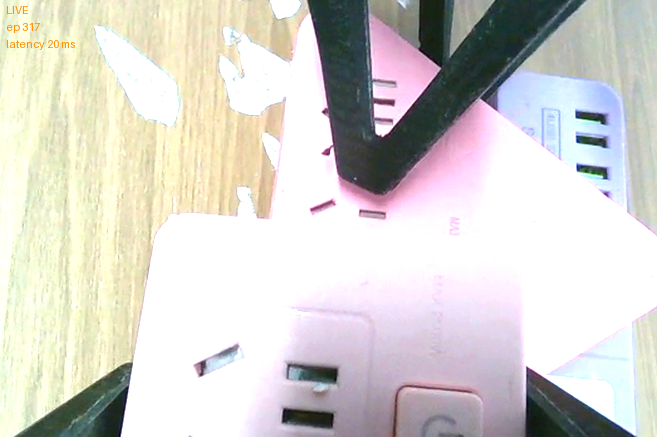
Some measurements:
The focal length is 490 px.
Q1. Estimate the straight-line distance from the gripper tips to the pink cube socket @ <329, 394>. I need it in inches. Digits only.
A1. 1.0

